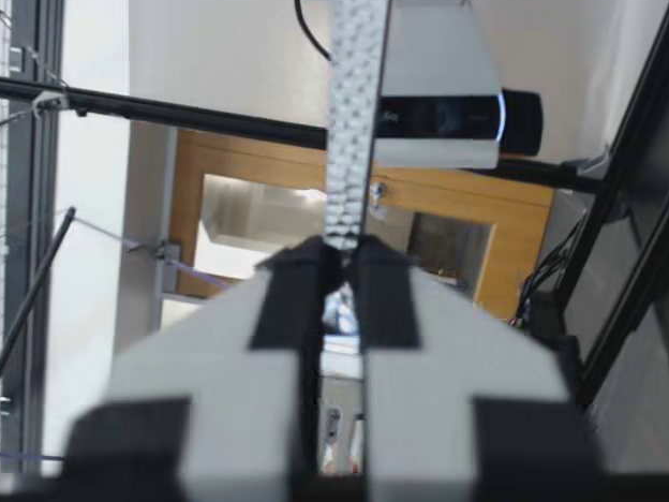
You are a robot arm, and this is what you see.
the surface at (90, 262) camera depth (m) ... 3.53
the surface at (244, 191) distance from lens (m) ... 3.98
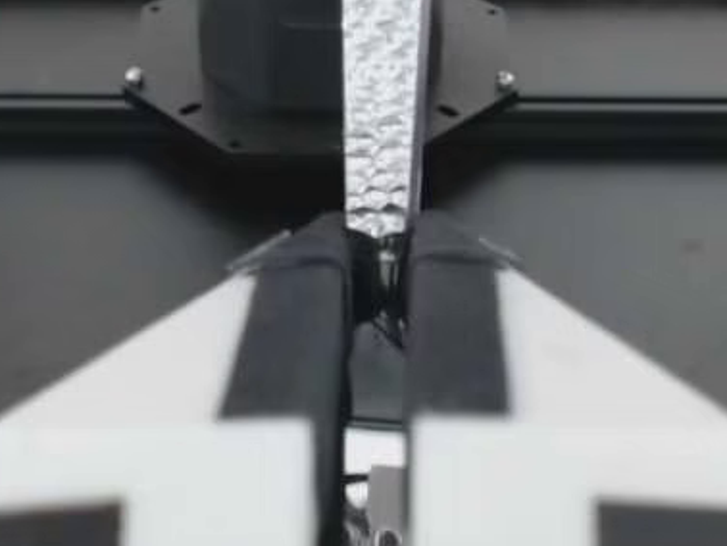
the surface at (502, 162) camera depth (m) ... 0.62
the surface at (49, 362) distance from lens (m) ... 0.50
